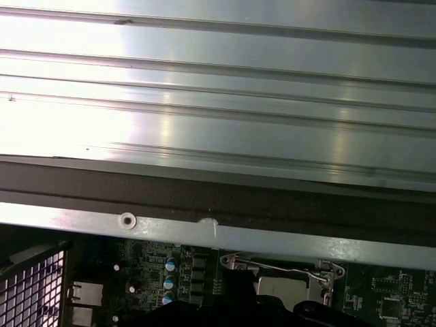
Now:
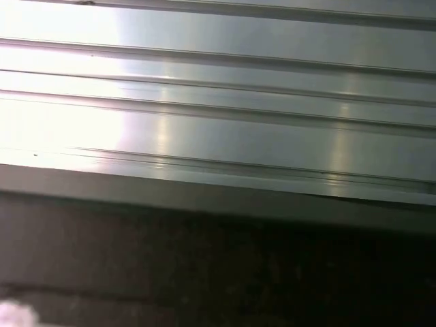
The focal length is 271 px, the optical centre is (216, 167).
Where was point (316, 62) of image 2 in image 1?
[318, 74]
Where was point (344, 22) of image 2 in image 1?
[341, 41]
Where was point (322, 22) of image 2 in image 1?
[323, 40]
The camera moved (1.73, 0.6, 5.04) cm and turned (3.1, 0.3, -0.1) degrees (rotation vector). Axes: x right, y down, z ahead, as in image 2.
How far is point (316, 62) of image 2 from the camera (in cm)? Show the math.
Match in image 1: (318, 74)
Lens distortion: small
With the camera's turn undone = (318, 74) rotated by (-3.1, -0.3, 0.1) degrees = (315, 90)
Shift in y = 90 - 62 = 28 px
Pixels from centre = 90 - 167 = -77 px
Depth = (focal length * move down - pixels from centre * move ahead) / shift = (271 * 0.6 - (-77) * 5.04) / 28 = (162.6 - (-388.08)) / 28 = 550.68 / 28 = 19.7 cm
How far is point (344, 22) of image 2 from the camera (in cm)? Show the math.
Match in image 1: (341, 41)
Lens distortion: small
With the camera's turn undone = (341, 41) rotated by (-3.1, -0.3, 0.1) degrees = (337, 59)
Shift in y = 59 - 22 = 37 px
Pixels from centre = 59 - 167 = -108 px
Depth = (focal length * move down - pixels from centre * move ahead) / shift = (271 * 0.6 - (-108) * 5.04) / 37 = (162.6 - (-544.32)) / 37 = 706.92 / 37 = 19.1 cm
